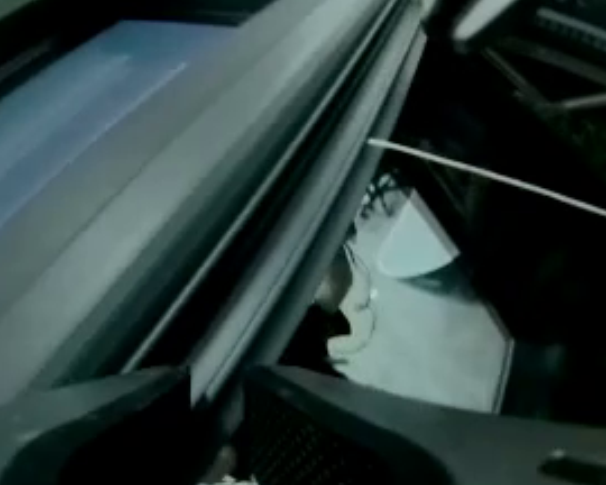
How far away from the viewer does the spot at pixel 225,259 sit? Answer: It's roughly 13.3 centimeters from the lens.
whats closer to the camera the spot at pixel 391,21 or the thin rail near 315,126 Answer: Pretty sure it's the thin rail near 315,126.
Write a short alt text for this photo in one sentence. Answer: A dim, tilted close-up of long grey rails above dark gripper jaws, with a pale surface in the background.
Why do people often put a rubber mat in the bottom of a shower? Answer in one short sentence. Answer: It gives wet feet more grip so that people are less likely to slip.
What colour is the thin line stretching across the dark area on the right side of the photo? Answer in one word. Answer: White
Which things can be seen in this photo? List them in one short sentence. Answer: There are long grey rails running diagonally, a thin pale line, a light flat surface with a pale wedge shape on it, and dark gripper jaws at the bottom.
